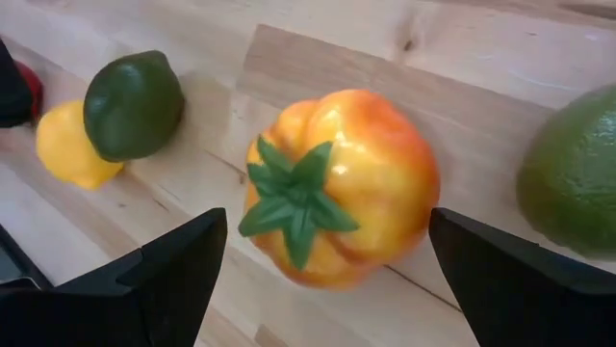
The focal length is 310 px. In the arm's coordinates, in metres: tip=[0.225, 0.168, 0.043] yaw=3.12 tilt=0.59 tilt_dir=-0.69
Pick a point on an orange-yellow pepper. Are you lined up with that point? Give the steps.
Orange-yellow pepper: pixel (336, 183)
Where the gripper would land: (336, 224)
Error right in the picture: about 0.002 m
Error up in the picture: about 0.015 m
Picture right, in the arm's axes = (cos(yaw), sin(yaw)) = (cos(3.12), sin(3.12)) = (-1.000, 0.022)
Picture up, in the arm's axes = (-sin(yaw), cos(yaw)) = (-0.022, -1.000)
Move = error right * picture right + error up * picture up = 0.002 * (-1.000, 0.022) + 0.015 * (-0.022, -1.000) = (-0.002, -0.015) m
Goal = tip + move = (0.225, 0.168) + (-0.002, -0.015) = (0.223, 0.153) m
Distance to move = sqrt((-0.002)^2 + (-0.015)^2) = 0.015 m
Lined up (within 0.02 m)? 0.015 < 0.02, so yes
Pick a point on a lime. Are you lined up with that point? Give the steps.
Lime: pixel (133, 104)
Where the gripper would land: (336, 224)
Error right in the picture: about -0.133 m
Error up in the picture: about 0.057 m
Picture right, in the arm's axes = (cos(yaw), sin(yaw)) = (cos(3.12), sin(3.12)) = (-1.000, 0.022)
Picture up, in the arm's axes = (-sin(yaw), cos(yaw)) = (-0.022, -1.000)
Move = error right * picture right + error up * picture up = -0.133 * (-1.000, 0.022) + 0.057 * (-0.022, -1.000) = (0.132, -0.060) m
Goal = tip + move = (0.225, 0.168) + (0.132, -0.060) = (0.357, 0.108) m
Distance to move = sqrt(0.132^2 + (-0.060)^2) = 0.145 m
Lined up (within 0.02 m)? 0.145 >= 0.02, so no
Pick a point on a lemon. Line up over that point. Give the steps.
Lemon: pixel (73, 145)
Where the gripper would land: (336, 224)
Error right in the picture: about -0.209 m
Error up in the picture: about 0.036 m
Picture right, in the arm's axes = (cos(yaw), sin(yaw)) = (cos(3.12), sin(3.12)) = (-1.000, 0.022)
Picture up, in the arm's axes = (-sin(yaw), cos(yaw)) = (-0.022, -1.000)
Move = error right * picture right + error up * picture up = -0.209 * (-1.000, 0.022) + 0.036 * (-0.022, -1.000) = (0.208, -0.041) m
Goal = tip + move = (0.225, 0.168) + (0.208, -0.041) = (0.433, 0.127) m
Distance to move = sqrt(0.208^2 + (-0.041)^2) = 0.212 m
Lined up to begin with (within 0.02 m)? 0.212 >= 0.02, so no
